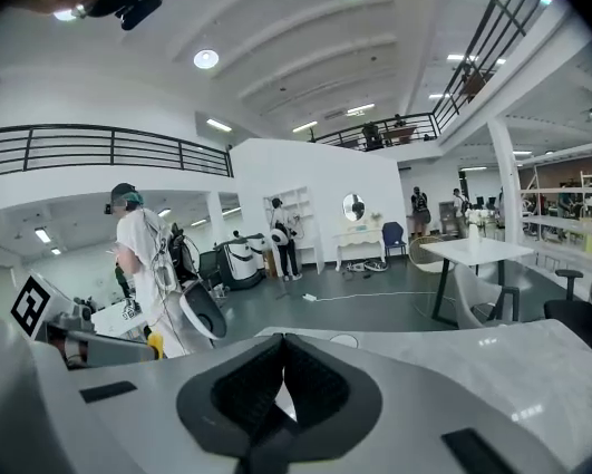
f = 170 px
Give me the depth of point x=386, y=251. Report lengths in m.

Close to 3.35 metres.

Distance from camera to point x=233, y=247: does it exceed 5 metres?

no

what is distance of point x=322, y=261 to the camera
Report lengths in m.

Close to 3.80 metres.

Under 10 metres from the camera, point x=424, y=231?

yes

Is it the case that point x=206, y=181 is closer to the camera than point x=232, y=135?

yes

